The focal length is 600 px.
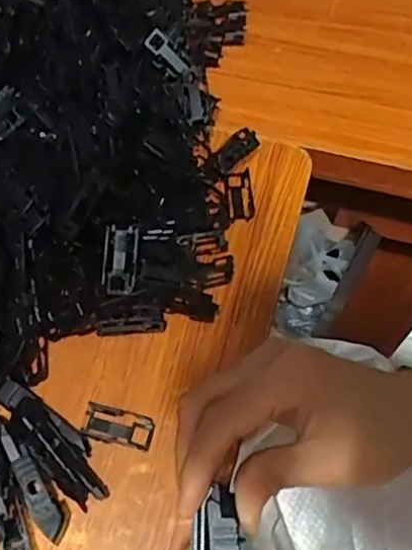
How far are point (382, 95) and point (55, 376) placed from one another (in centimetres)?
32.5

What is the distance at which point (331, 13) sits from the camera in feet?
1.72

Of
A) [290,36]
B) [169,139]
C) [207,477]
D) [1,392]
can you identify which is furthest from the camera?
[290,36]

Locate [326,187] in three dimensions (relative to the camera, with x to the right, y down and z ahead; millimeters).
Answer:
(94, -68, 489)

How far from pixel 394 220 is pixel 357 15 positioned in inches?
6.85

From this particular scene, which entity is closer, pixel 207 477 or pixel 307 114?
pixel 207 477

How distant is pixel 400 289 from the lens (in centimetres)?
64.1

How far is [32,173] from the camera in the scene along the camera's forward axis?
1.128 ft

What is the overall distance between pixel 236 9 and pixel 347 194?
17.8 centimetres

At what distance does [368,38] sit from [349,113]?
92mm

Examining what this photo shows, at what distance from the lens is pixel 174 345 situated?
0.37 metres

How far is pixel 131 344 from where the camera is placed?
0.37 meters

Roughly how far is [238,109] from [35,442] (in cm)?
28.5

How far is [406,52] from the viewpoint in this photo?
1.654ft

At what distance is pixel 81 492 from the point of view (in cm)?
31.1

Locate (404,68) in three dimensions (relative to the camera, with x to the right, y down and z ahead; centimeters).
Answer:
(15.3, -16.0, 49.0)

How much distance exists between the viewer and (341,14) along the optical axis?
0.52 m

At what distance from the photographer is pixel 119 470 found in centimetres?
33.3

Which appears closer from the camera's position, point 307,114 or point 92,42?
point 92,42

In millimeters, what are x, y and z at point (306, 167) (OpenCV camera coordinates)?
(70, -75, 435)

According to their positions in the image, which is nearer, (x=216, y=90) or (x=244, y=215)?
(x=244, y=215)

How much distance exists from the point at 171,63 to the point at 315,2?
0.537ft

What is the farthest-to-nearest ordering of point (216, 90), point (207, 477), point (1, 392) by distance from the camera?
point (216, 90)
point (1, 392)
point (207, 477)
